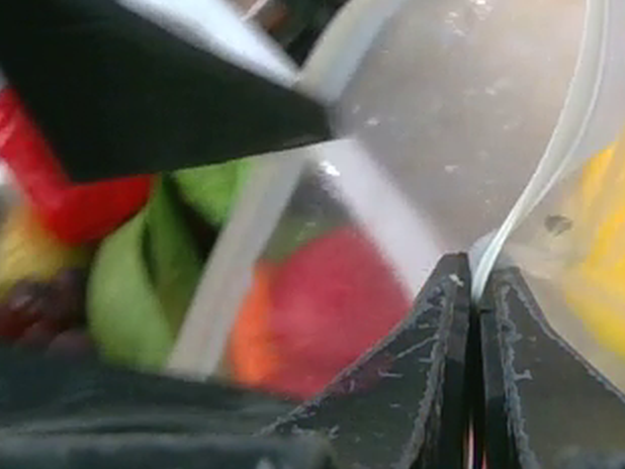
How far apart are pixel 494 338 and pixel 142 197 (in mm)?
383

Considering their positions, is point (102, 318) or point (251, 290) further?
point (102, 318)

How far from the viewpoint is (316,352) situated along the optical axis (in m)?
0.344

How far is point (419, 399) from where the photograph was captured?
0.287 ft

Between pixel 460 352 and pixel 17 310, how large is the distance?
35.3 cm

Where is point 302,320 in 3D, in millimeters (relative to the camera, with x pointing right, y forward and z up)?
(-2, 352, -33)

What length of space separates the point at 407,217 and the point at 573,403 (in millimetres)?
232

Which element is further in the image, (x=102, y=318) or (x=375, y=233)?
(x=102, y=318)

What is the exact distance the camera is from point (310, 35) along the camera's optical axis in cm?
53.3

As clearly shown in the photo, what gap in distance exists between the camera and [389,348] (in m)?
0.104

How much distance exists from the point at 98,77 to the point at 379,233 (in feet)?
0.415

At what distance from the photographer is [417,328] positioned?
0.109m

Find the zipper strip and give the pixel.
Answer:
[597, 1]

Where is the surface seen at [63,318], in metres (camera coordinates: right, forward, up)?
(-0.107, 0.427, -0.036)

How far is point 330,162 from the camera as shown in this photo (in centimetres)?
34.5

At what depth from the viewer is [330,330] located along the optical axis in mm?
342

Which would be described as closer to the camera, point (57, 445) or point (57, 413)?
point (57, 445)

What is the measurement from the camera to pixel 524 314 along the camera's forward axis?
0.112 metres
